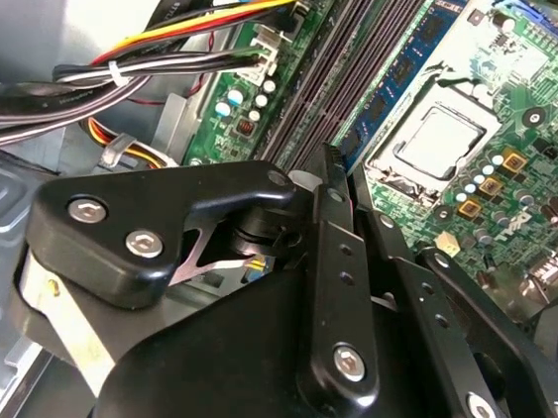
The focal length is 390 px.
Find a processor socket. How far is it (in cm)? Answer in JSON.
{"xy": [442, 141], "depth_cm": 21.2}
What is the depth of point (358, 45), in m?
0.186
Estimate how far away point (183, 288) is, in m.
0.302
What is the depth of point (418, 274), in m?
0.101
